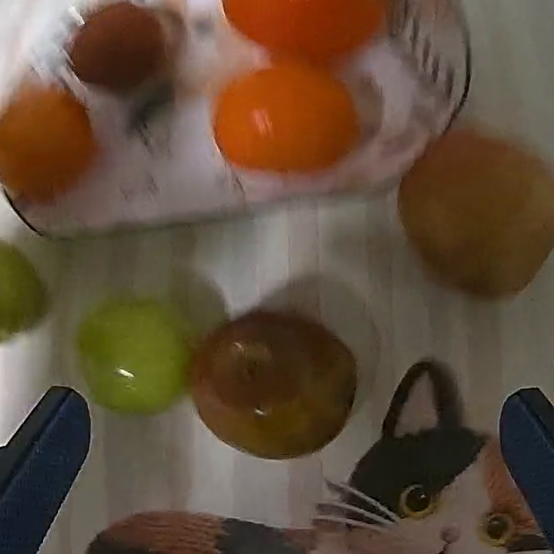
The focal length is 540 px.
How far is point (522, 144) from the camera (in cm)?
24.0
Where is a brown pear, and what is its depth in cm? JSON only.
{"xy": [481, 214], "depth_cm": 18.1}
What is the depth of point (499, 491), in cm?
20.7
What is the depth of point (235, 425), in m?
0.194
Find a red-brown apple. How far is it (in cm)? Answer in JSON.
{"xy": [275, 382], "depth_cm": 19.3}
